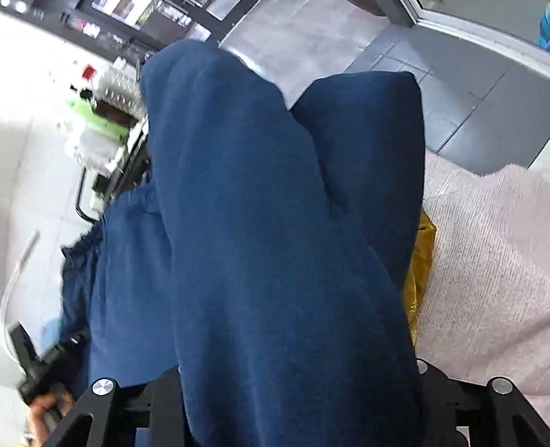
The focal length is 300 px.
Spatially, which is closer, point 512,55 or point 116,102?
point 116,102

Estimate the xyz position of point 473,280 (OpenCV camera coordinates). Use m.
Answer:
(0.118, 0.034, 0.148)

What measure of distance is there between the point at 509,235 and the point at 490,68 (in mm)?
1106

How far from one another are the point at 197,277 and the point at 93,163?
2.379 ft

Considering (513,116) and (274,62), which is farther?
(274,62)

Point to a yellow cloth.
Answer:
(418, 278)

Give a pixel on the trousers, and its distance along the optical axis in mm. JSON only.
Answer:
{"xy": [282, 259], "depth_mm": 72}

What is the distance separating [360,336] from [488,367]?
0.145 metres

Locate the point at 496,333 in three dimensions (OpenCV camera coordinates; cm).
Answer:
(13.1, 6.5, 13.3)

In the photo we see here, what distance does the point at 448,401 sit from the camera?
0.060m

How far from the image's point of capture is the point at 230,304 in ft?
0.236

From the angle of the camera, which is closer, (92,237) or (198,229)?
(198,229)

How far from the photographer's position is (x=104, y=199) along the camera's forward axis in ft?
2.056

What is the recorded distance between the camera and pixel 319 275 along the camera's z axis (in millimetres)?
69

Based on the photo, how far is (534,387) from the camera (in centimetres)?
11.3

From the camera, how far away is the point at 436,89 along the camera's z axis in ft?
3.193

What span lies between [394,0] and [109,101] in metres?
1.260

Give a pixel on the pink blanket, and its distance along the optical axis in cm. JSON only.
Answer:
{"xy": [520, 289], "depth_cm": 13.1}

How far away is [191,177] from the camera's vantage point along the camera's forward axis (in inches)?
3.49

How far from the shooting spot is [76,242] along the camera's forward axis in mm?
349
